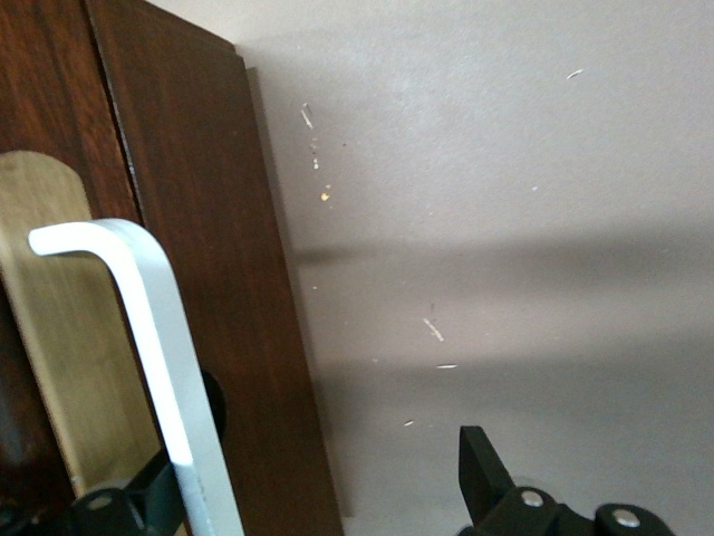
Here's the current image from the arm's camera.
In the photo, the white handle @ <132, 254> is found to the left of the gripper.
